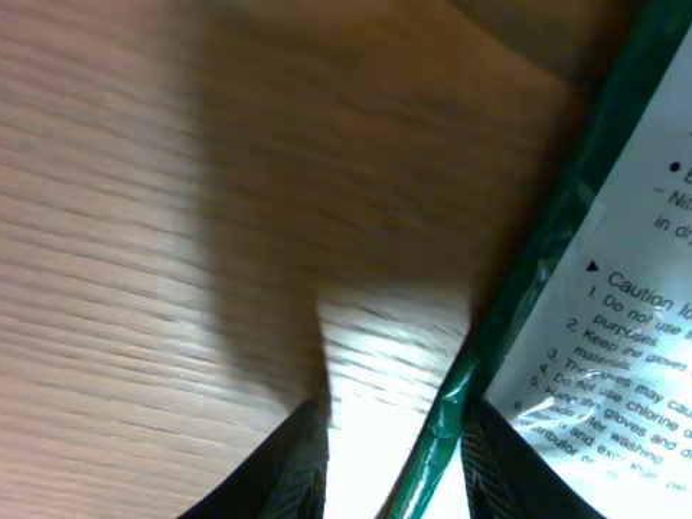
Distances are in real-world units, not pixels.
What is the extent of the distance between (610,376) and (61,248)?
0.105 m

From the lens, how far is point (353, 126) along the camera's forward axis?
75mm

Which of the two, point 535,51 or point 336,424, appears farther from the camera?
point 336,424

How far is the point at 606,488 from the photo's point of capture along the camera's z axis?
98 mm

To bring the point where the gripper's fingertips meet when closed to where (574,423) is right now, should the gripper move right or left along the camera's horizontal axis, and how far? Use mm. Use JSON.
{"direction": "right", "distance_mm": 39}

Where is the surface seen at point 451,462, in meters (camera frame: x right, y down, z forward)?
(0.023, 0.044, 0.101)

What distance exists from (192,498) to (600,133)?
114 millimetres

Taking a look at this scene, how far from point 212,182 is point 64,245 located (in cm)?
3.0

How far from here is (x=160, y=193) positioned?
82 mm

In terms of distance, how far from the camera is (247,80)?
0.242 ft

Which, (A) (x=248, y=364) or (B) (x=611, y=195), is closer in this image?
(B) (x=611, y=195)

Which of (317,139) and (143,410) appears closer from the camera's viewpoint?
(317,139)

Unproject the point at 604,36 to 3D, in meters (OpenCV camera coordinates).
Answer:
(0.039, -0.034, 0.067)

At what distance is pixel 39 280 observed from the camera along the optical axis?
0.298ft

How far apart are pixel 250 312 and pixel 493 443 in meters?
0.049

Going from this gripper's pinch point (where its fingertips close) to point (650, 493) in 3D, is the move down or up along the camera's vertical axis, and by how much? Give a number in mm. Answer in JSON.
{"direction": "down", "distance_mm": 18}

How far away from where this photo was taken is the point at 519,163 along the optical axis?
0.075 metres

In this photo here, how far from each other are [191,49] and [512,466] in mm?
77

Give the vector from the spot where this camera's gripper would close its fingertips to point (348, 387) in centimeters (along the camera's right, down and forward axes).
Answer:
(-0.8, -0.8, 0.0)

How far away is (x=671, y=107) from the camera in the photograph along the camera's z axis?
0.223 ft

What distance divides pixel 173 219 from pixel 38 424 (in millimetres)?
59

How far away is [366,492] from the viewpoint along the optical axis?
107 mm

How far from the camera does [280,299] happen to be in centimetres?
8.8

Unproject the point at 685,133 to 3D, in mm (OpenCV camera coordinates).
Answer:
(54, -20, 69)

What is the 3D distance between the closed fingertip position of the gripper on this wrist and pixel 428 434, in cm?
1.1
